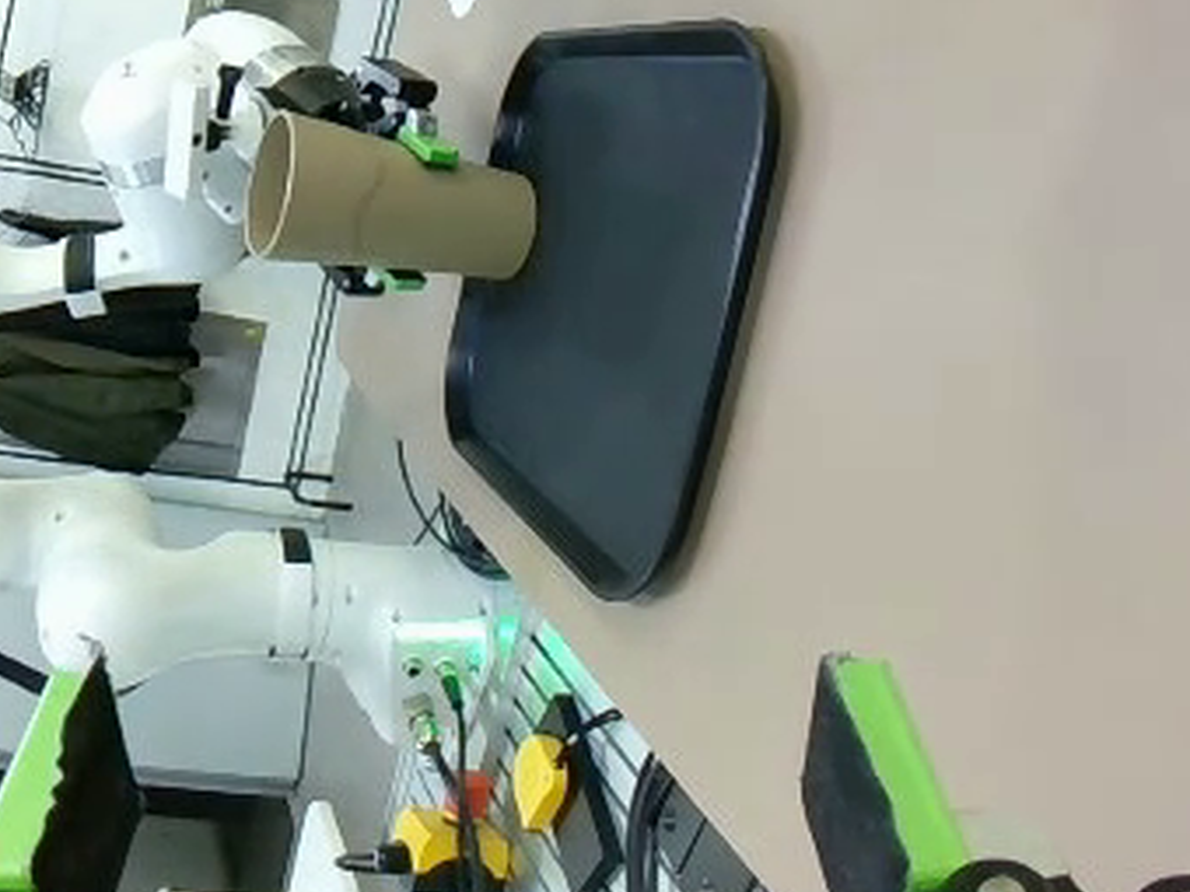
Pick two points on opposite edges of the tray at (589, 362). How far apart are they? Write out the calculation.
Actual size: about 26.6 cm
Opposite edges: (549, 549), (662, 25)
Size in pixels = sqrt((662 - 549)^2 + (549 - 25)^2) = 536 px
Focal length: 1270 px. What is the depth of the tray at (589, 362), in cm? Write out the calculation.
Distance from the camera = focal length * actual size / size in pixels = 1270 * 26.6 / 536 = 63.0 cm
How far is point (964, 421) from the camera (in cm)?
37.3
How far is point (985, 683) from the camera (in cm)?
34.1
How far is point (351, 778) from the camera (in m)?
3.99
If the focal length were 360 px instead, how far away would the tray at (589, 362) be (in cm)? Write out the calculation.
Distance from the camera = focal length * actual size / size in pixels = 360 * 26.6 / 536 = 17.9 cm
